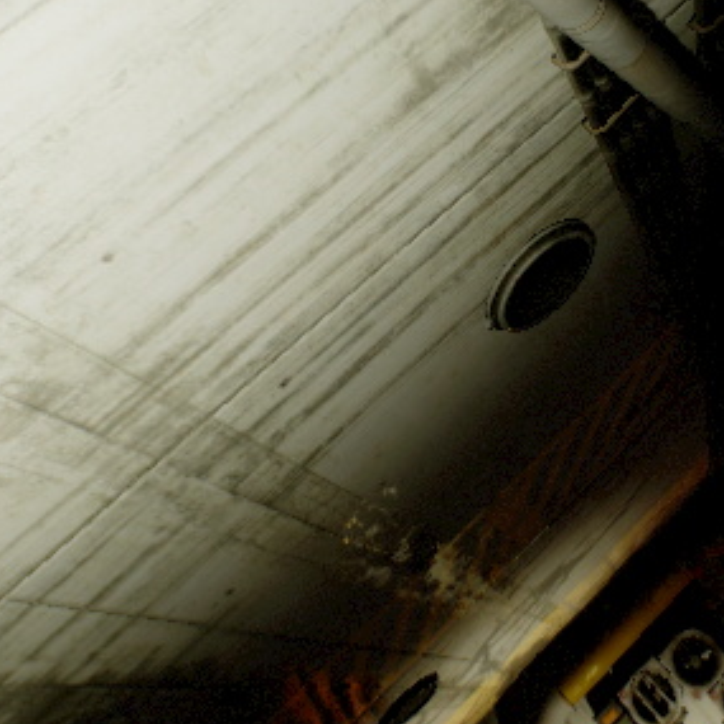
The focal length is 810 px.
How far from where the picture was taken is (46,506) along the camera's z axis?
3.75 meters

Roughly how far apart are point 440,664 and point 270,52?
345 inches

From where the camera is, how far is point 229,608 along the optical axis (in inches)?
218

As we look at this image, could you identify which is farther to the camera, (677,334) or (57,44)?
(677,334)

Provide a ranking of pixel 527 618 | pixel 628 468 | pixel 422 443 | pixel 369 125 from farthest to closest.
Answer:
pixel 527 618, pixel 628 468, pixel 422 443, pixel 369 125

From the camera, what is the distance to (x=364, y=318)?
13.5 feet

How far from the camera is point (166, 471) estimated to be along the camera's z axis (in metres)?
4.07

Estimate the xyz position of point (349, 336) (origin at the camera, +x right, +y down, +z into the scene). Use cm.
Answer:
(-4, -15, 416)

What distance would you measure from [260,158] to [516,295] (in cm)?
227

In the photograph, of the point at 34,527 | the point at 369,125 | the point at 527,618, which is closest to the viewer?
the point at 369,125

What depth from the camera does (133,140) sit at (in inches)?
103

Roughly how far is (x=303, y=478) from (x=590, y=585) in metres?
9.60

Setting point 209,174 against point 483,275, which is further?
point 483,275

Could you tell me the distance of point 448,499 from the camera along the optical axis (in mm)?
6627

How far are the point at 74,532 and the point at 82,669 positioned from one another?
126 cm

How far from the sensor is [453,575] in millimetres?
8098

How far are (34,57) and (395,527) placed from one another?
15.3 feet

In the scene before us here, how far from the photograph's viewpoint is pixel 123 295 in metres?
3.11

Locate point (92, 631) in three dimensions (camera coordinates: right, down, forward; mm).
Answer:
(-1286, 1269, 4710)

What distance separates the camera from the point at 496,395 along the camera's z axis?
5809 millimetres

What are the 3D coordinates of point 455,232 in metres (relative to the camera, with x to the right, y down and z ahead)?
(0.48, -0.66, 4.06)

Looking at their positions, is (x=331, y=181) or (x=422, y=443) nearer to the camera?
(x=331, y=181)

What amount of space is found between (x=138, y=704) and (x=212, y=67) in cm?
433
